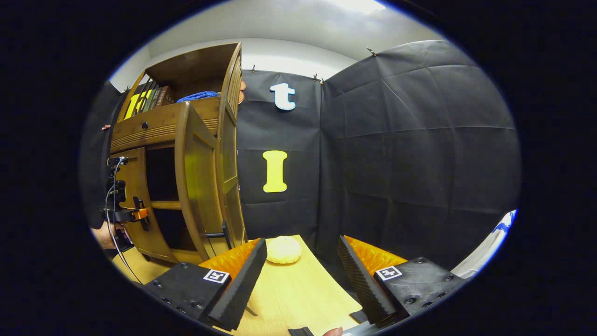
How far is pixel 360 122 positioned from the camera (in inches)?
31.30

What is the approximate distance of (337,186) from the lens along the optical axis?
3.298 ft

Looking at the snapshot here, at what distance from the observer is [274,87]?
3.290 ft

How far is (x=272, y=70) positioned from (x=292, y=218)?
144.0cm

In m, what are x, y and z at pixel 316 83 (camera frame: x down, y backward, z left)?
(-0.934, -1.165, -0.156)

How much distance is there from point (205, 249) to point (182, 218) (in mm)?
801

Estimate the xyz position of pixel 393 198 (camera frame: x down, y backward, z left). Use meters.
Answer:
(0.147, -0.609, -0.453)

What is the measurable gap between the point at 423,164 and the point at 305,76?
1253mm

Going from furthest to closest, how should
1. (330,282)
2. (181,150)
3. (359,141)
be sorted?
(359,141)
(330,282)
(181,150)

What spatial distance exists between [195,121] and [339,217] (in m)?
1.02

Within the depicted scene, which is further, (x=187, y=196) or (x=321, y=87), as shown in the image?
(x=321, y=87)

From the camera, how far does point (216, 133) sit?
37.1 centimetres

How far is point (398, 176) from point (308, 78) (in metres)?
1.20

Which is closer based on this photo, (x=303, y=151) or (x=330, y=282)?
(x=330, y=282)

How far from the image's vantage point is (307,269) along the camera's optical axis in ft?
1.70

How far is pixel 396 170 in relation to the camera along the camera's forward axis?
60.1 centimetres

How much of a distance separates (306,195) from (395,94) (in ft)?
3.25

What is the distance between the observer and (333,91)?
1017mm

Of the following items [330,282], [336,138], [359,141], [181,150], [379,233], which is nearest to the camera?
[181,150]

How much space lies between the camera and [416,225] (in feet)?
1.58

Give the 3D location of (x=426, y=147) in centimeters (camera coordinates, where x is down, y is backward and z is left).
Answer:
(-11.6, -45.2, -53.1)

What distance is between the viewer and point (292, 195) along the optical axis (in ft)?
3.64
